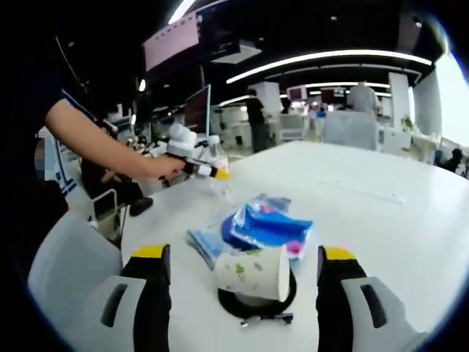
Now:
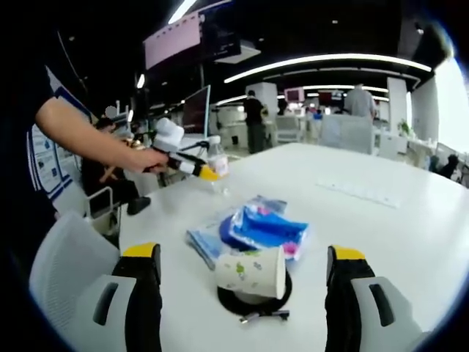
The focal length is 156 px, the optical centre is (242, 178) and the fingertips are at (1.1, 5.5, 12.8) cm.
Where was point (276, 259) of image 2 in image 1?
[278, 259]
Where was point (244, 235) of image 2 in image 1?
[246, 234]
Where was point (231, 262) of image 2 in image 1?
[230, 263]
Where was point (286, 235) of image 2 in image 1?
[290, 233]
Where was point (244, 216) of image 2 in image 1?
[246, 215]
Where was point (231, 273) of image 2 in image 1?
[231, 274]
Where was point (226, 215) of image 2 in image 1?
[228, 215]
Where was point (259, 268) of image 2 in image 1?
[260, 268]
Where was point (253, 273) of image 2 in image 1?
[253, 274]
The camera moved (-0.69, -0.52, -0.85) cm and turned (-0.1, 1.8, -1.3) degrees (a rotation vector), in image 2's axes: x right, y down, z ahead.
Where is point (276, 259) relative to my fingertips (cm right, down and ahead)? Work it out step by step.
Same point in image 1: (278, 259)
Lens distortion: too large to triangulate
Depth by eye ~ 15.3 cm
Right of the camera ~ 3.8 cm
Down from the camera ~ 9.0 cm
Offset = (right, down, depth) - fingertips = (3.8, 9.0, 15.3) - (1.1, 5.5, 12.8) = (2.7, 3.5, 2.5) cm
Between the fingers? no
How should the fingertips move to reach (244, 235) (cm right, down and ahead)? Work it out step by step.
Same point in image 1: (246, 234)
Lens distortion: small
With the camera's turn undone = (246, 234) rotated by (0.1, -1.8, 1.3) degrees = (240, 234)
Parallax in x = 240 - 244 = -4 px, too small to triangulate
Depth by eye ~ 26.5 cm
Right of the camera ~ 0.4 cm
Down from the camera ~ 10.2 cm
Offset = (right, down, depth) - fingertips = (0.4, 10.2, 26.5) - (1.1, 5.5, 12.8) = (-0.7, 4.7, 13.7) cm
Between the fingers? no
